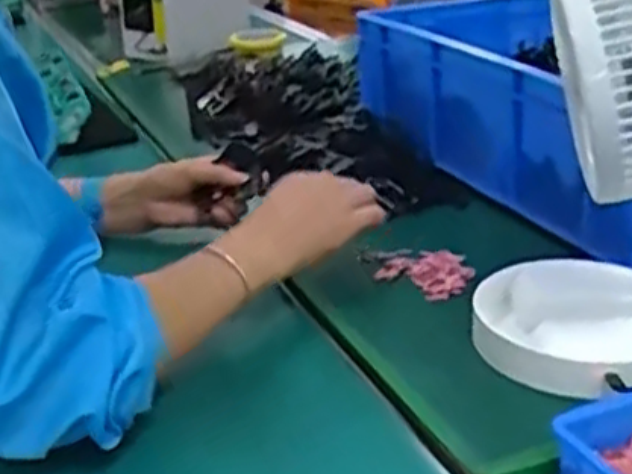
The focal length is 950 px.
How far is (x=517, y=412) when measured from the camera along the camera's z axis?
627mm

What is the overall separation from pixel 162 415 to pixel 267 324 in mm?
138

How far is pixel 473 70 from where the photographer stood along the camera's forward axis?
0.895 m

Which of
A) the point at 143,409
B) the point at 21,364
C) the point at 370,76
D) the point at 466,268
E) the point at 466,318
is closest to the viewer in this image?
the point at 21,364

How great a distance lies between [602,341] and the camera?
2.190 feet

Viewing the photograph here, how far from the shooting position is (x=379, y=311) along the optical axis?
2.559ft

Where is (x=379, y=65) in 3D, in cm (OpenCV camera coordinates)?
(7.0, -18.8, 104.0)

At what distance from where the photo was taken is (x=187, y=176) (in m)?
0.875

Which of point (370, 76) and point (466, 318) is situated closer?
point (466, 318)

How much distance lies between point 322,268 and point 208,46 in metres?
0.711

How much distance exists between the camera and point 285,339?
765 millimetres

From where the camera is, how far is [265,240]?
72.3 cm

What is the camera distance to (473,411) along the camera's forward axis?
2.083ft

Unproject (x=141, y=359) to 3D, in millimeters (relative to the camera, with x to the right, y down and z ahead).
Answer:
(-115, 81, 625)

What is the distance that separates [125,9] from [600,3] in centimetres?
92.4

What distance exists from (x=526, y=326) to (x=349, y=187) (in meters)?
0.192

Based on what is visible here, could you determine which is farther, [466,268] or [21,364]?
[466,268]

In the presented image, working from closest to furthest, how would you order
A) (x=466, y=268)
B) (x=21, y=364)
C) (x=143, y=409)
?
(x=21, y=364)
(x=143, y=409)
(x=466, y=268)

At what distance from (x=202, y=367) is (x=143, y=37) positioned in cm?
82.4

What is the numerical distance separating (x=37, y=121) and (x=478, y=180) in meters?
0.465

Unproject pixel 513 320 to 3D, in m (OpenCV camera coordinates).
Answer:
(0.149, 0.063, 0.730)

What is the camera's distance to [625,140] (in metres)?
0.571

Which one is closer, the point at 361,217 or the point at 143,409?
the point at 143,409
